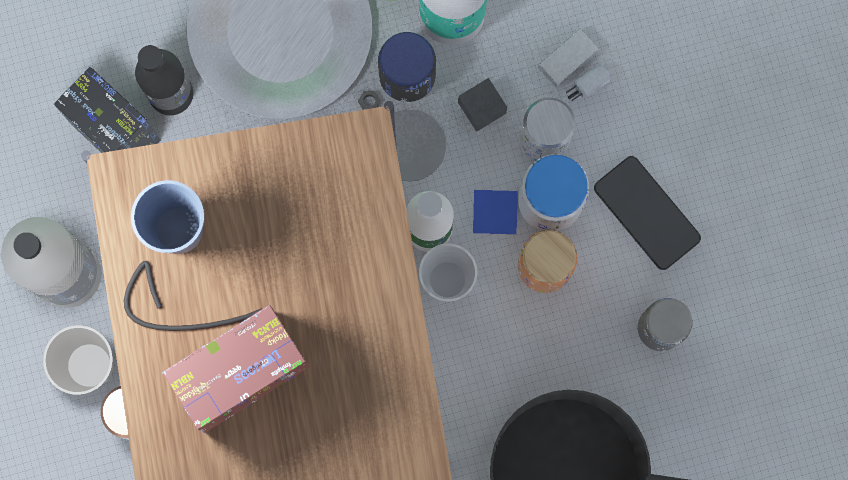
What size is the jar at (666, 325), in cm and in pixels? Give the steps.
Physical size ≈ 6.0 cm
Endpoints: (648, 307), (682, 341)
Size in pixels = √((682 - 648)² + (341 - 307)²) = 48 px
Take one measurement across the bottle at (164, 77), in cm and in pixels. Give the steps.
Physical size ≈ 5.8 cm
Endpoints: (142, 89), (183, 69)
Size in pixels = √((183 - 142)² + (89 - 69)²) = 46 px
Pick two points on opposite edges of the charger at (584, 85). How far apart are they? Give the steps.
Physical size ≈ 6.3 cm
Endpoints: (568, 97), (607, 70)
Size in pixels = √((607 - 568)² + (97 - 70)²) = 47 px
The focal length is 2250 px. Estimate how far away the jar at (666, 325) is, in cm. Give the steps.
Depth = focal length × physical size / size in pixels = 2250 × 6.0 / 48 = 281.2 cm
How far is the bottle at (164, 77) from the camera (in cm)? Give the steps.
Depth = focal length × physical size / size in pixels = 2250 × 5.8 / 46 = 283.7 cm
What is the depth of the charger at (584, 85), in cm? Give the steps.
Depth = focal length × physical size / size in pixels = 2250 × 6.3 / 47 = 301.6 cm
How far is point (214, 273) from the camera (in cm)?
229.5
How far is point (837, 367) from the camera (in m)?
2.924
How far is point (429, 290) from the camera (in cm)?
286.2
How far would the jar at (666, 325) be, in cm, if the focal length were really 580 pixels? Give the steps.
Depth = focal length × physical size / size in pixels = 580 × 6.0 / 48 = 72.5 cm
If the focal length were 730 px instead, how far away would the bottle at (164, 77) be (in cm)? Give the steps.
Depth = focal length × physical size / size in pixels = 730 × 5.8 / 46 = 92.0 cm
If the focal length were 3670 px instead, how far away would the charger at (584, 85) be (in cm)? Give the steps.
Depth = focal length × physical size / size in pixels = 3670 × 6.3 / 47 = 491.9 cm
